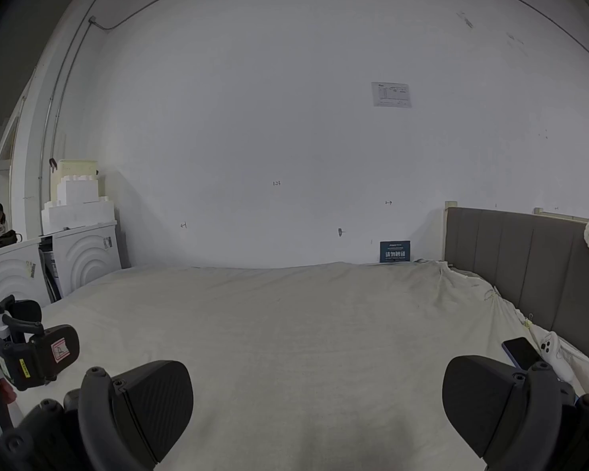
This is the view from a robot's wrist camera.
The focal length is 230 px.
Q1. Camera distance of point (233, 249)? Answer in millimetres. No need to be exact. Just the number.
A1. 1332

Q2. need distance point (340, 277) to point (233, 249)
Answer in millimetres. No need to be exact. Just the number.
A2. 682

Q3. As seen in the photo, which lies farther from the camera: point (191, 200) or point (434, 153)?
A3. point (191, 200)

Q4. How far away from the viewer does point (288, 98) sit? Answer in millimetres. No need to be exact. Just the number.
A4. 1152

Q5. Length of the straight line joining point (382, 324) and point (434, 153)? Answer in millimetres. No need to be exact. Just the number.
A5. 1029

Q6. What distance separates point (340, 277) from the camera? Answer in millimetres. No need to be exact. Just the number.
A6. 978

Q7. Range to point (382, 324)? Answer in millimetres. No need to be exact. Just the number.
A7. 547

